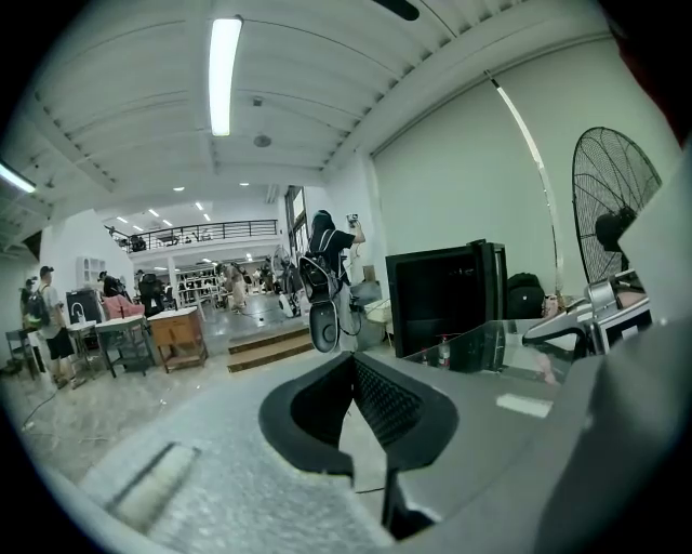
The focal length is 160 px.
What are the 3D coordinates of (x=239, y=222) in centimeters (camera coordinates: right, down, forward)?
(-305.7, -144.1, 398.0)

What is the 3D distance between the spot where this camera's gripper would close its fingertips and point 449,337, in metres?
0.884

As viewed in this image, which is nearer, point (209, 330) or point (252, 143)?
point (252, 143)

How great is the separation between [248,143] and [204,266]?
356.8 cm

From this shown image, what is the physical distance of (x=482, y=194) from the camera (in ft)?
3.541

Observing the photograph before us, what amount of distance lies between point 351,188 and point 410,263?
206.2 cm

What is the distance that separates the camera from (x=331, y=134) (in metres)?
1.906

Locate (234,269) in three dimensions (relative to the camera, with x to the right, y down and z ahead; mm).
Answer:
(-2690, -84, 3386)

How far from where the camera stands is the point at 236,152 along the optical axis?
67.93 inches

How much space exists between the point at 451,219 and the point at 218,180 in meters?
3.192

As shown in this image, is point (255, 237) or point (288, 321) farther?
point (255, 237)

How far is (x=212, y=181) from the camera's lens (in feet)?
6.247

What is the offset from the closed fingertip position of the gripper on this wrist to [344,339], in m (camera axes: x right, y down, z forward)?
(-0.047, 0.599, 1.439)

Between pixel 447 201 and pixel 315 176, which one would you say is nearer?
pixel 447 201

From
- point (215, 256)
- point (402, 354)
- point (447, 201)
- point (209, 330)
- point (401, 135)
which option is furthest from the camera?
point (215, 256)

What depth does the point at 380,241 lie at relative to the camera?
207.2 centimetres

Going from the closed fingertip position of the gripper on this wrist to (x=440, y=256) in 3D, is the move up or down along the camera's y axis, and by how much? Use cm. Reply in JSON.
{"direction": "up", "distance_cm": 11.7}

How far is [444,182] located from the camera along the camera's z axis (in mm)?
1341

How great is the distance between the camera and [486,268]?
1.582 ft

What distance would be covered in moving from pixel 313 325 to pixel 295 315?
4.613 feet

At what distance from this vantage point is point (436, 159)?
1.346m

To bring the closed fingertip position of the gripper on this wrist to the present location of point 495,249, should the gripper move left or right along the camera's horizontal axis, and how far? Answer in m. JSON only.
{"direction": "right", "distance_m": 0.535}

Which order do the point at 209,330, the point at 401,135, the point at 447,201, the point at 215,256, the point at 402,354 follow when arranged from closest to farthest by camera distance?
the point at 402,354 → the point at 447,201 → the point at 401,135 → the point at 209,330 → the point at 215,256

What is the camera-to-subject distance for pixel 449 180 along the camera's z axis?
51.16 inches

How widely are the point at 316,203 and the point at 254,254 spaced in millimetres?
2223

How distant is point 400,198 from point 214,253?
15.193ft

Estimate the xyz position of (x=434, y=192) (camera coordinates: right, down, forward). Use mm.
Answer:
(878, -836, 1459)
